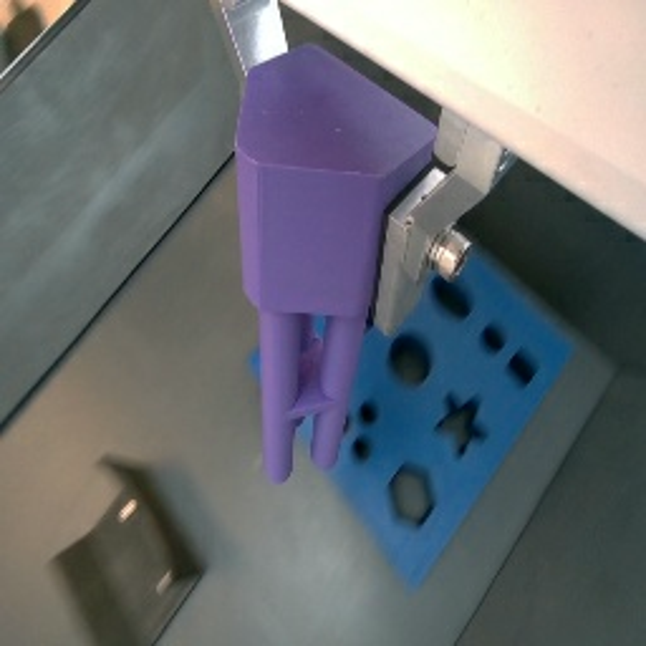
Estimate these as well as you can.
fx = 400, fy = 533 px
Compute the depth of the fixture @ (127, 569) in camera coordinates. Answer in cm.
Close to 42.3 cm.
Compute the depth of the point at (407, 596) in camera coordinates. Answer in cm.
Close to 38.2 cm.
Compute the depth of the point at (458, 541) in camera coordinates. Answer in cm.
Close to 38.8 cm.
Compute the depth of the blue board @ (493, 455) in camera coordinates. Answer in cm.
Close to 35.7 cm.
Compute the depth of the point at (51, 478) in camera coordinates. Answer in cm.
Close to 47.1 cm.
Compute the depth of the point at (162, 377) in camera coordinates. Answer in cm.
Close to 48.4 cm.
